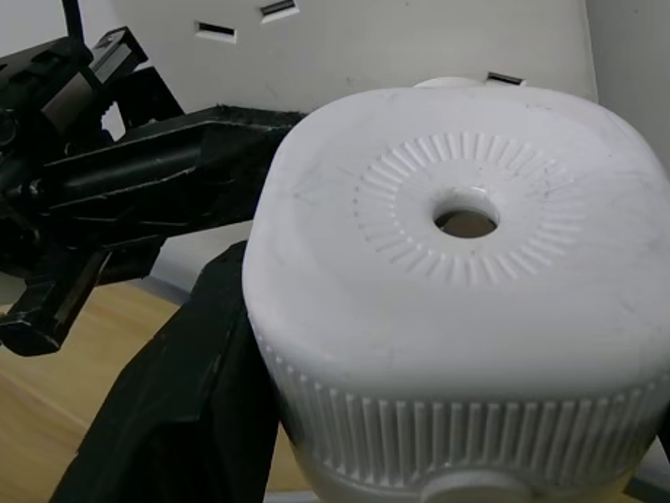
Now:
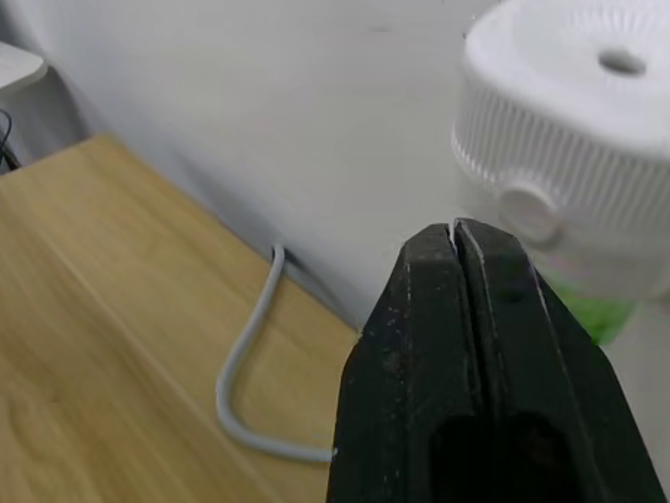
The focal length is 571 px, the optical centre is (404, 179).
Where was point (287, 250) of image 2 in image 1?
hidden
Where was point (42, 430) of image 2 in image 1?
out of view
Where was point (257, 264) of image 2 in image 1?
hidden
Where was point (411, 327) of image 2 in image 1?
on the gripper
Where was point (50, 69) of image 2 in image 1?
out of view
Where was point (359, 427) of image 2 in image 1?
on the gripper
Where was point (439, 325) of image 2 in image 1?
on the gripper
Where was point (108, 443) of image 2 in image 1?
out of view
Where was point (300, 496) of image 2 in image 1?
out of view
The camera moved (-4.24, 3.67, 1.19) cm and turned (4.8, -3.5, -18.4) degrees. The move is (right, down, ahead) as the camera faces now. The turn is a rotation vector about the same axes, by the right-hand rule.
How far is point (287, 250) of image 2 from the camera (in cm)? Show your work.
Match in image 1: hidden, so can't triangulate
Depth ≈ 42.2 cm
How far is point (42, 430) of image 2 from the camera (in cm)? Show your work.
Match in image 1: out of view, so can't triangulate
Depth ≈ 29.5 cm
